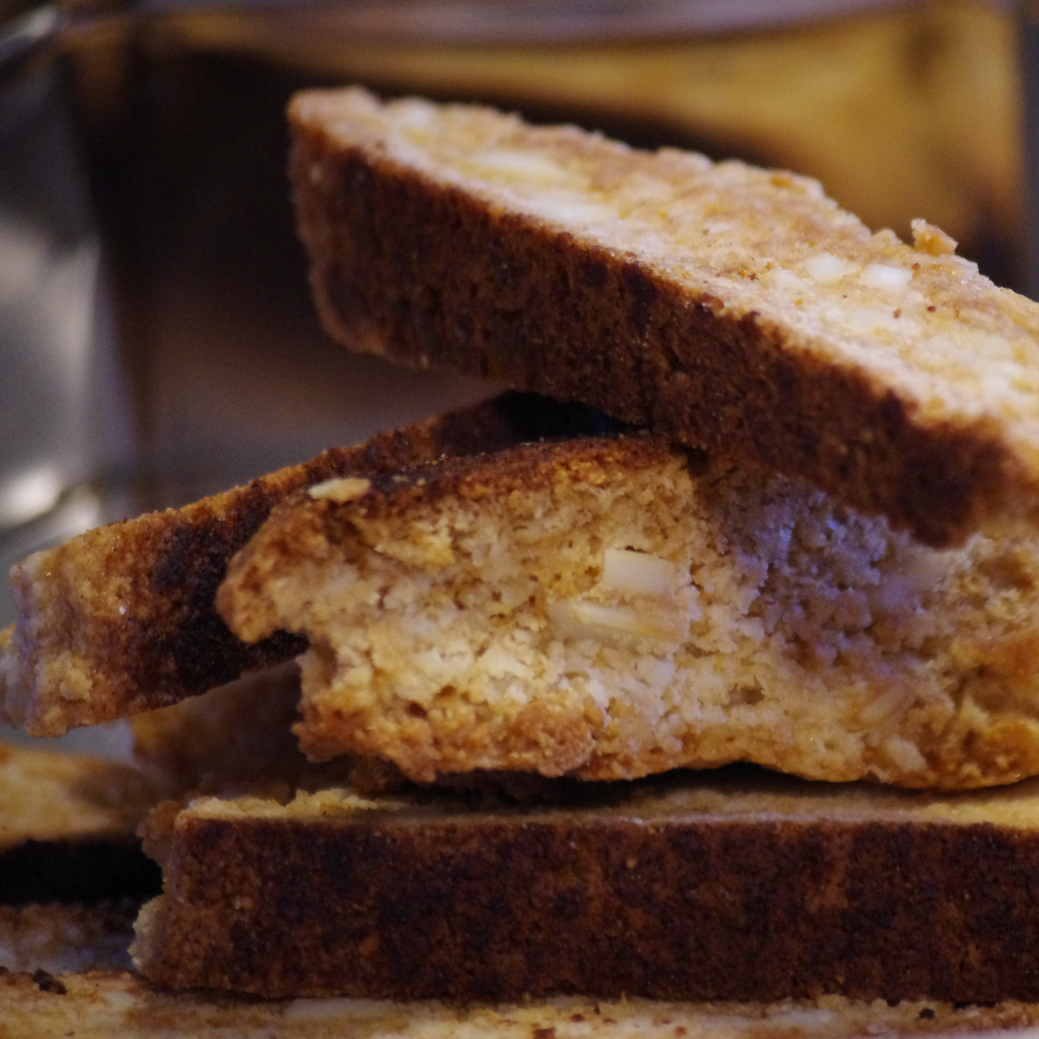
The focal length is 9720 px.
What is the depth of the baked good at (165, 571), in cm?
84.2
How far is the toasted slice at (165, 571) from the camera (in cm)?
84.2
